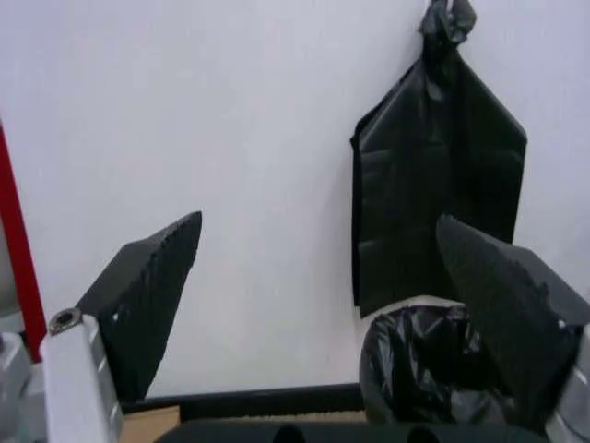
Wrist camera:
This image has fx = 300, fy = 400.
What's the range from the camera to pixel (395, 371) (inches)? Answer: 16.9 in
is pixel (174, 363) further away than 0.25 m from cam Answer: Yes
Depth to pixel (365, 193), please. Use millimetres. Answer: 521 mm
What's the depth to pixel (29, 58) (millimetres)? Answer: 482 mm
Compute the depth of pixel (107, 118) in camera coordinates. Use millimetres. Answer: 510 mm
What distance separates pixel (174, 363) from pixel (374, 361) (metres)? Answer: 0.428 m
